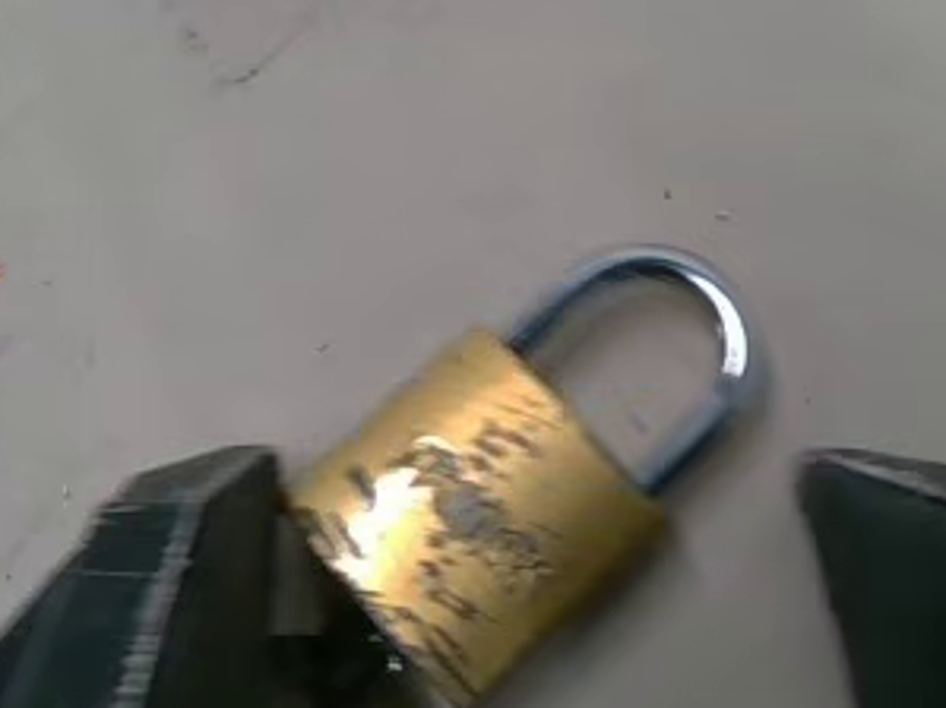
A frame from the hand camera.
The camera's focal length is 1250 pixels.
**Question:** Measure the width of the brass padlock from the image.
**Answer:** 0.9 in.

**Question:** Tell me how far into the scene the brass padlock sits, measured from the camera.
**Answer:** 3.8 in.

